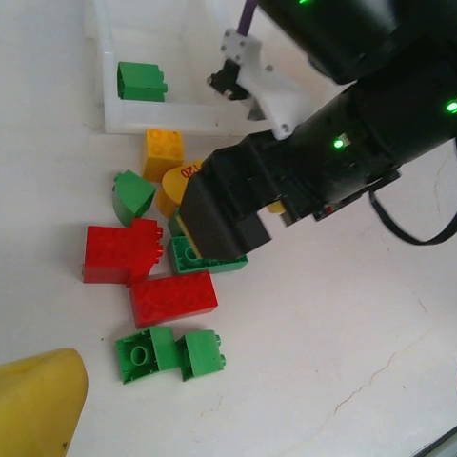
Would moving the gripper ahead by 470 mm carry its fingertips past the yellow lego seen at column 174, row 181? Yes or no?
Yes
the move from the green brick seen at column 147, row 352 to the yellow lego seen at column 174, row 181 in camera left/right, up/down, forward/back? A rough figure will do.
4 mm right, 129 mm up and 63 mm forward
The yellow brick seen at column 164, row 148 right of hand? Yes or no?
No
